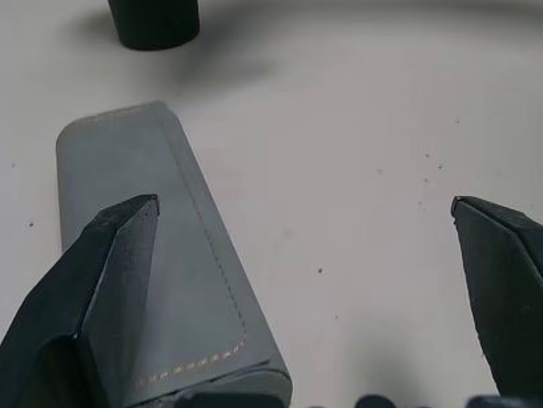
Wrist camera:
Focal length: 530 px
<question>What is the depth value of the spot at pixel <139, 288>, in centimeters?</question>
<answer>The spot at pixel <139, 288> sits about 11.0 cm away.</answer>
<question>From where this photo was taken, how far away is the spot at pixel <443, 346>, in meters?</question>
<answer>Somewhere near 0.168 m.</answer>
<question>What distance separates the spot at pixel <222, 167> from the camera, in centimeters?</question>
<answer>Roughly 25.2 cm from the viewpoint.</answer>
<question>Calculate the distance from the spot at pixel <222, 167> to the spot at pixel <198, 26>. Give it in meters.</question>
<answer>Just about 0.183 m.</answer>
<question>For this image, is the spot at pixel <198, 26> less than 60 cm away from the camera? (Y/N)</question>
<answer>Y</answer>
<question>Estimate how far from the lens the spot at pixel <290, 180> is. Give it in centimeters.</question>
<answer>24.1 cm, roughly.</answer>
